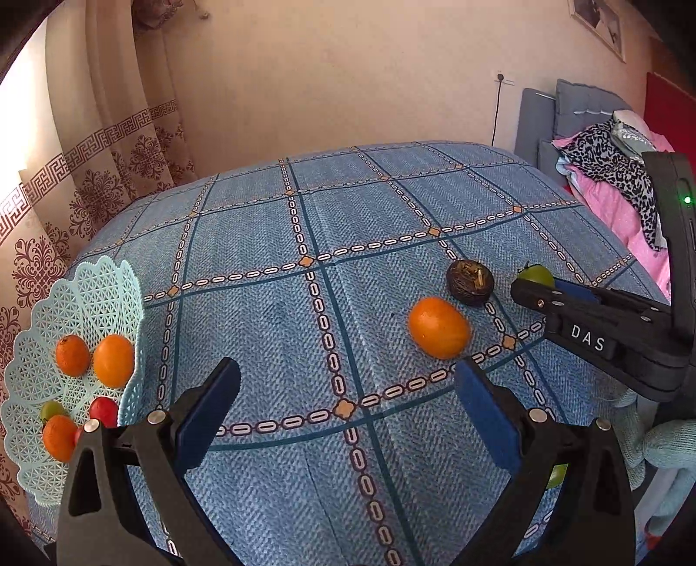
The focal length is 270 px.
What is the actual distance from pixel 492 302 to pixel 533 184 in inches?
10.67

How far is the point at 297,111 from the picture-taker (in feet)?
2.961

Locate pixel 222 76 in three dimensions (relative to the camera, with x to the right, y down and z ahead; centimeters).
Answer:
(-46.9, -80.0, 71.2)

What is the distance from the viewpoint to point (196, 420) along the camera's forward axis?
0.068 metres

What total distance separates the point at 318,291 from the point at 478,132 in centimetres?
140.9

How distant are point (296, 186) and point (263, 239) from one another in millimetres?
118

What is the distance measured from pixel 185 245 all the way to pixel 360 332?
0.211 meters

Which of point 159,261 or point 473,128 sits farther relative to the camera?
point 473,128

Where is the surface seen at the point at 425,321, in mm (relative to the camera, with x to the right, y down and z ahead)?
(48, 21, 153)

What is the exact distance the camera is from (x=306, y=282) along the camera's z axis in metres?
0.217

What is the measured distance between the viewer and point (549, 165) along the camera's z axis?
1.030 m

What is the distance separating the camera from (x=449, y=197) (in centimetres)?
29.7

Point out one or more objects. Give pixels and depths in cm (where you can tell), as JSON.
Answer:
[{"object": "tomato", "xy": [537, 274], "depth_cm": 16.3}, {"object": "pale blue lattice basket", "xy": [86, 301]}, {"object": "patterned curtain", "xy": [108, 166]}]

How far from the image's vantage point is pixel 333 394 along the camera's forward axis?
0.507ft

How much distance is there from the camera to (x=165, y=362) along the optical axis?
0.164m

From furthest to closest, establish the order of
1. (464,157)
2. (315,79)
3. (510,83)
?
(510,83) > (315,79) > (464,157)

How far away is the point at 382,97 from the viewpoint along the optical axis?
930mm

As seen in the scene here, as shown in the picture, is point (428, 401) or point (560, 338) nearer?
point (560, 338)
